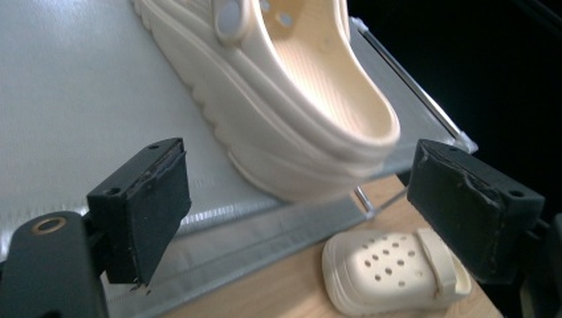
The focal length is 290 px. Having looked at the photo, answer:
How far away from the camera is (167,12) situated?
0.17 metres

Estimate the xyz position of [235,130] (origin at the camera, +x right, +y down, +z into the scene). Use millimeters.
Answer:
(-24, -15, 152)

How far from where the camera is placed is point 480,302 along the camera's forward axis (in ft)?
1.64

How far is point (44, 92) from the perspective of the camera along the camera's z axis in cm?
13.3

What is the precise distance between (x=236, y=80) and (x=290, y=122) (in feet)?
0.12

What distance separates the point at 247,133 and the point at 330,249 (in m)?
0.28

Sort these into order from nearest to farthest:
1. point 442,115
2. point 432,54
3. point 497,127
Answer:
point 442,115, point 497,127, point 432,54

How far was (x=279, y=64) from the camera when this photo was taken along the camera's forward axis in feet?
0.44

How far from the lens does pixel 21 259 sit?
57mm

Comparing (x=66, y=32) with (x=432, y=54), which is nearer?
(x=66, y=32)

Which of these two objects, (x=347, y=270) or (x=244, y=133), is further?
(x=347, y=270)

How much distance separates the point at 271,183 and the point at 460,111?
0.77 m

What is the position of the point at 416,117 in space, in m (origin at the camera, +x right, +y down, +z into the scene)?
(0.170, -0.053, 0.359)

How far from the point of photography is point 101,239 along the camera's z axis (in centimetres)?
6.7

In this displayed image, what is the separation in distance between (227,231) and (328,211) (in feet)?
0.57

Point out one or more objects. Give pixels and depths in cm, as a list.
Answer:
- clog (298,100): 12.9 cm

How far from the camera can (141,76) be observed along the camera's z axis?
0.17 metres

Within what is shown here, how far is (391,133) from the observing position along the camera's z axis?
0.15 metres
